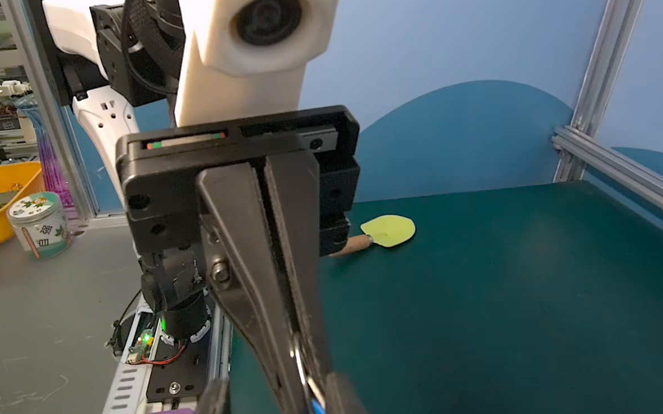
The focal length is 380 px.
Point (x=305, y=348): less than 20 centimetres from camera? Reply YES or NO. YES
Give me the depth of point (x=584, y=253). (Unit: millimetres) 681 millimetres
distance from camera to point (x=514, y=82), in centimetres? 78.3 centimetres
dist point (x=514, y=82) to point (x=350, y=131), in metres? 0.730 metres
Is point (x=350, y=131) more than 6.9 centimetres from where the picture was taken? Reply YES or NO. YES
